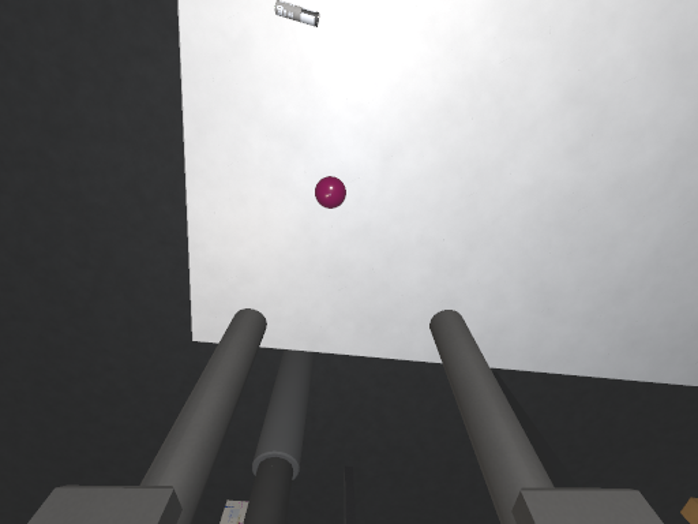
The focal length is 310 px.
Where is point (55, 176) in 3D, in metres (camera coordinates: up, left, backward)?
(0.343, 1.181, -1.261)

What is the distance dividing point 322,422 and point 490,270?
1.55 m

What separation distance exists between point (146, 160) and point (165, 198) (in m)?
0.16

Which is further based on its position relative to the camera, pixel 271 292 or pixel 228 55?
pixel 271 292

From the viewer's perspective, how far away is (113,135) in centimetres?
121.7

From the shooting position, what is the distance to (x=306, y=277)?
1.601 feet

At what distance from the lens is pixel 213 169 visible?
0.43 meters

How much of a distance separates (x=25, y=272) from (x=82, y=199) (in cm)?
46.1

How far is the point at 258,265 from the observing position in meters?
0.48

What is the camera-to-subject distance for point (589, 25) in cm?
38.7

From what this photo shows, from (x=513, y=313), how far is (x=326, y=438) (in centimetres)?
159.4

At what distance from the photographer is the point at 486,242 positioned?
477 mm

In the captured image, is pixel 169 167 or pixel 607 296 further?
pixel 169 167

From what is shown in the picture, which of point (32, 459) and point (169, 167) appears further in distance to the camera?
point (32, 459)

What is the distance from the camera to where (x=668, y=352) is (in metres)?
0.56

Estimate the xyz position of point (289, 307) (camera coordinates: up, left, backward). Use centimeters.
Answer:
(-7.3, 9.5, -50.4)

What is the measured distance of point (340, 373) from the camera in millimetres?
1620

